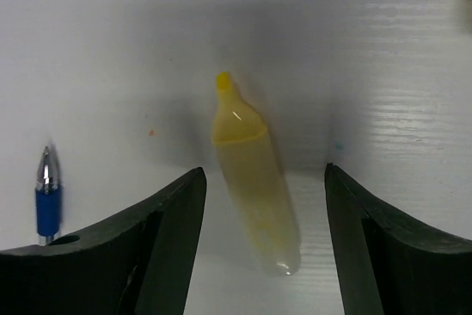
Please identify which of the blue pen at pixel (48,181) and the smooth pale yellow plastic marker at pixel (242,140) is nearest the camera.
The smooth pale yellow plastic marker, I think.

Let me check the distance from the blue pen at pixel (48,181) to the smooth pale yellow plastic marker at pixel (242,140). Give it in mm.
I get 102 mm.

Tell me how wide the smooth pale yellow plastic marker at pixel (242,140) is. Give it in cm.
2.3 cm wide.

